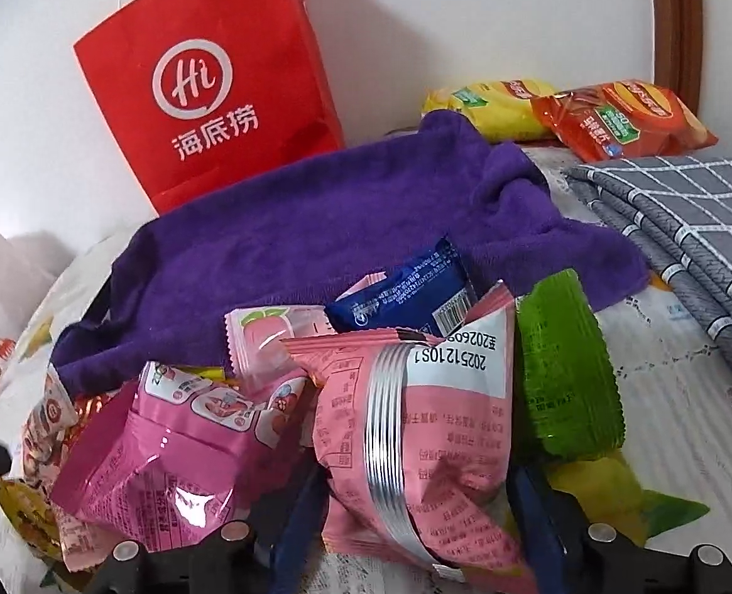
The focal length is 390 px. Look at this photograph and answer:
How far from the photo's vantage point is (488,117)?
0.336 meters

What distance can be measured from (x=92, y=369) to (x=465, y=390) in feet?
0.734

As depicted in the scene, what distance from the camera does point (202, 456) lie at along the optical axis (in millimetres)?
101

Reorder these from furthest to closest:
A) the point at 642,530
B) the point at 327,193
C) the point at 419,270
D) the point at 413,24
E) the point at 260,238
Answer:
the point at 413,24
the point at 327,193
the point at 260,238
the point at 419,270
the point at 642,530

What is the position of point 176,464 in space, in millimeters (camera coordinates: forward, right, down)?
(100, -59, 48)

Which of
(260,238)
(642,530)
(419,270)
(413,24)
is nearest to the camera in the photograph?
(642,530)

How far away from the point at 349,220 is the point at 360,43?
27.6cm

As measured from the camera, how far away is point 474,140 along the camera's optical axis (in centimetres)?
28.0

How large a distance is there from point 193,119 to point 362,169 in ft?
0.607

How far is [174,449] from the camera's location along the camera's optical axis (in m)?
0.101

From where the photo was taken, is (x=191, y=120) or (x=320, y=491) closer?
(x=320, y=491)

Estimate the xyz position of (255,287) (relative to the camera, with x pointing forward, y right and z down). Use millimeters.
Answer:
(252, -74, -8)

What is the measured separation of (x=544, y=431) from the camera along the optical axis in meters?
0.093

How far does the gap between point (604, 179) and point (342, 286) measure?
0.582 feet

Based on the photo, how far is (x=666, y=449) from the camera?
10.4 cm

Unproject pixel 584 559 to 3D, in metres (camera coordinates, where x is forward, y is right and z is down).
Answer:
(0.054, 0.042, 0.051)

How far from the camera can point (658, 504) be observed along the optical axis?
0.090 m

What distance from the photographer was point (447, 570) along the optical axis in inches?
3.43

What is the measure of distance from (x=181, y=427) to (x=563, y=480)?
5.03 inches

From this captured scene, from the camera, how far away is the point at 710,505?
0.080 metres

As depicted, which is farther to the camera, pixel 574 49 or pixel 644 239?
pixel 574 49

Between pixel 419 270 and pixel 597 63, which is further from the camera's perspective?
pixel 597 63

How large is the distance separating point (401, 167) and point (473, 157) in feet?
0.232
